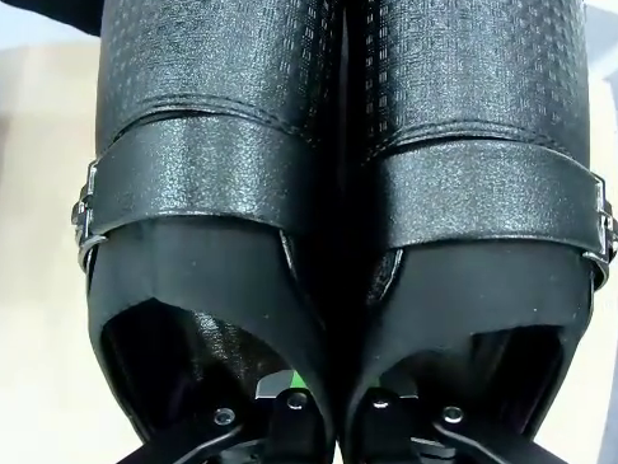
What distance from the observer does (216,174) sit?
4.10 inches

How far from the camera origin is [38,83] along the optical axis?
1.005ft

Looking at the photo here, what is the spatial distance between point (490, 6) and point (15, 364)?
1.205 ft

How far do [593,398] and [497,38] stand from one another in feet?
0.970

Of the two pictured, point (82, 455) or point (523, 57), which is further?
point (82, 455)

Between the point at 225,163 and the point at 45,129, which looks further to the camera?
the point at 45,129

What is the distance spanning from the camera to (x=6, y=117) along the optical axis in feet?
1.002

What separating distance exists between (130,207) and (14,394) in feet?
0.966

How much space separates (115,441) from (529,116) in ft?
1.055

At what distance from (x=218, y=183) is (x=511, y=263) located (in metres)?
0.070

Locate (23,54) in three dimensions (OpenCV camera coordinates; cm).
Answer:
(-23.6, -14.3, 30.9)

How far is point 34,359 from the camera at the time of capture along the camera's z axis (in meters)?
0.293

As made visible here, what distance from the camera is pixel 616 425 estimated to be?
1.069m

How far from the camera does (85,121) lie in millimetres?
303

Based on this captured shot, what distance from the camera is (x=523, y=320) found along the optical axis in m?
0.097

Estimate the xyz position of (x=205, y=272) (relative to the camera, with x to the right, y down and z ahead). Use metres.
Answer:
(-0.023, 0.009, 0.100)

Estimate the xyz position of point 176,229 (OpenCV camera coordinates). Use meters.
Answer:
(-0.030, 0.000, 0.102)

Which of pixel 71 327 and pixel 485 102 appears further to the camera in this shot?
pixel 71 327

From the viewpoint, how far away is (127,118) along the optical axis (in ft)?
0.366

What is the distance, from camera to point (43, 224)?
29.9cm

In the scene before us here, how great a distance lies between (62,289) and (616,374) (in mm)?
1361
